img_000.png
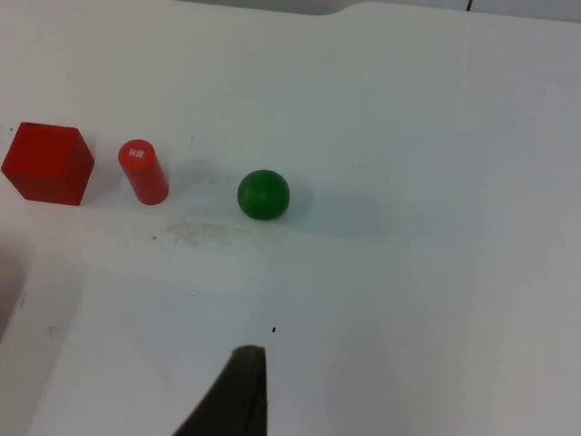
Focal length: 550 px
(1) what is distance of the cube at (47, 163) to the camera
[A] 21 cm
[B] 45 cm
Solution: B
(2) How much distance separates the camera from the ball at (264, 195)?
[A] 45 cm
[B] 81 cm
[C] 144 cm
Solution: A
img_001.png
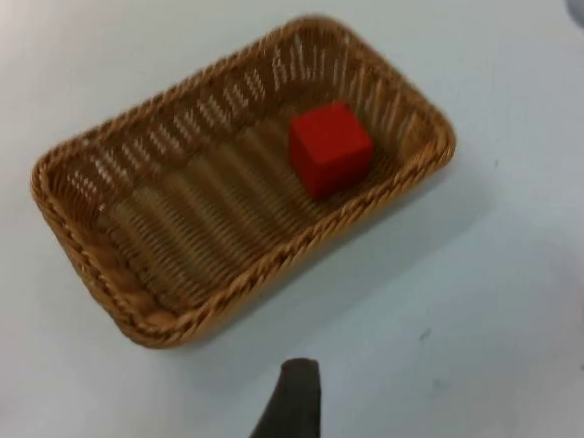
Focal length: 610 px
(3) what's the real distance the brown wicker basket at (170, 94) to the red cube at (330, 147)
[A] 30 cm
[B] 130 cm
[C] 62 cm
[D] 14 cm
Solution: D
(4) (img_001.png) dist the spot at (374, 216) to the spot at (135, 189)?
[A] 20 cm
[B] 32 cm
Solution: A
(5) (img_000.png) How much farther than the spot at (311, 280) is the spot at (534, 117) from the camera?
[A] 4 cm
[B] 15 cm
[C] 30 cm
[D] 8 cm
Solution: D
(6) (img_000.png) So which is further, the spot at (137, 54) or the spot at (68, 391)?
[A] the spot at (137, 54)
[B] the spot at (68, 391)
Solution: A
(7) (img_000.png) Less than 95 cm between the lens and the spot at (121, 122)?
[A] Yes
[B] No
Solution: A
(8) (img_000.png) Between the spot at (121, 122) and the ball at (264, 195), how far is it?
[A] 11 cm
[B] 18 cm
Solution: B
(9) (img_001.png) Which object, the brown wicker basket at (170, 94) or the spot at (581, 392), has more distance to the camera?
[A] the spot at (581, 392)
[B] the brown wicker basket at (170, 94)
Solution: B
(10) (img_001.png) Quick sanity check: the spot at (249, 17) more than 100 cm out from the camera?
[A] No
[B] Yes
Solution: A
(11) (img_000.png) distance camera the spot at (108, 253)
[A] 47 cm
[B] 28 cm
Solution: A
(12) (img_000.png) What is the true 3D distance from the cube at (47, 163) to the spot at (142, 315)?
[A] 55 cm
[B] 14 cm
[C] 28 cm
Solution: B
